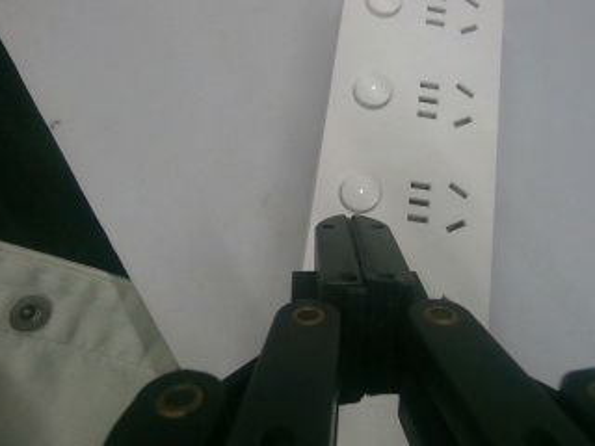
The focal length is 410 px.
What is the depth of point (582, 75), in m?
0.20
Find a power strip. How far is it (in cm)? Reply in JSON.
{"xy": [430, 140], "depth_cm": 15.4}
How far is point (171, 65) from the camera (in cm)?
19.1
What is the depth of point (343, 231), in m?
0.11
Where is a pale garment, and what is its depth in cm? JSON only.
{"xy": [13, 314], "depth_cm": 18.2}
